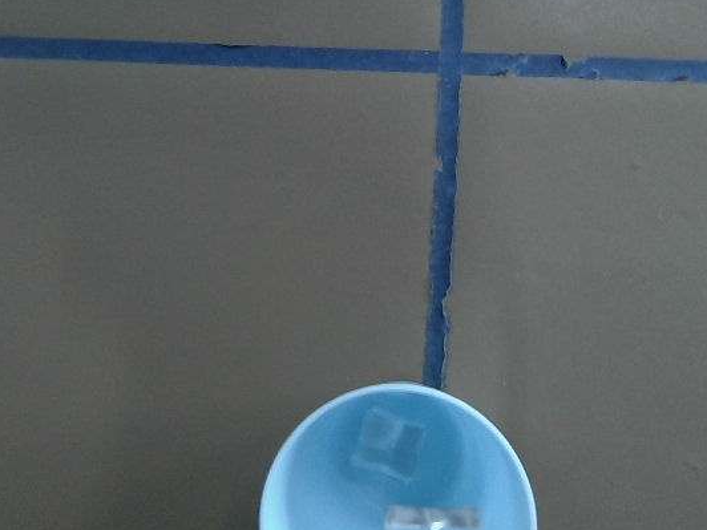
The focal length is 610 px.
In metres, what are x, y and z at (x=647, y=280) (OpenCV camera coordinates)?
(0.122, 0.007, 0.249)

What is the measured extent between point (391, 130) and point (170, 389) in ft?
0.473

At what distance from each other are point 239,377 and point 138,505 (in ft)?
0.222

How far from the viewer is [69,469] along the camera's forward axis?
266 millimetres

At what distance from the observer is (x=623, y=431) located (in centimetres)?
24.7

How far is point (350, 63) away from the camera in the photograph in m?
0.264

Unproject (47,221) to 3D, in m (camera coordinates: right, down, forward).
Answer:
(-0.133, -0.019, 0.272)

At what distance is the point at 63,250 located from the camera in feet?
0.889

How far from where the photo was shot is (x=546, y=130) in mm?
256

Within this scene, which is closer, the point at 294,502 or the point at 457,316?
the point at 294,502

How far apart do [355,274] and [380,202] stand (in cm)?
3.2

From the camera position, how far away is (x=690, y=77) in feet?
0.825

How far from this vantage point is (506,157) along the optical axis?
0.257 metres

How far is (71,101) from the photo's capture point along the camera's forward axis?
27.4cm

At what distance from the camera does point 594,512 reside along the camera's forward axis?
0.246 m

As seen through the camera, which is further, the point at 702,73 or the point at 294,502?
the point at 702,73

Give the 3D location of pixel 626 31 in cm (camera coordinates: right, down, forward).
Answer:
(11.6, -9.9, 25.5)

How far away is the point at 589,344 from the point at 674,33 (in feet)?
0.448

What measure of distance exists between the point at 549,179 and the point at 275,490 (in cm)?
16.3

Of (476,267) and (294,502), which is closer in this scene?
(294,502)

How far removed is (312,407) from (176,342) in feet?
0.211
